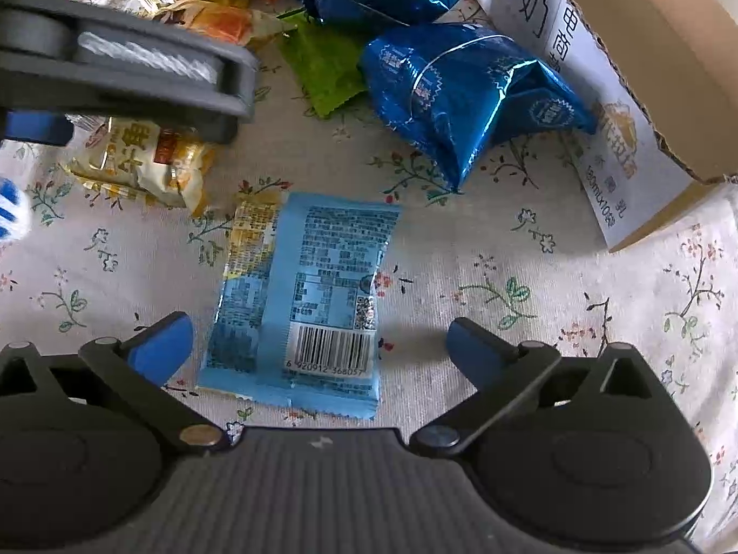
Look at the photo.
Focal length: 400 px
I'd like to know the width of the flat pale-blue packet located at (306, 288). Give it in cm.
6.2 cm

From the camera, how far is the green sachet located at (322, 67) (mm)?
194 mm

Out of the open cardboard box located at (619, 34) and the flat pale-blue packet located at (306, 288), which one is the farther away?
The open cardboard box

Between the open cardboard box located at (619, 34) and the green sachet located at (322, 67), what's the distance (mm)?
221 mm

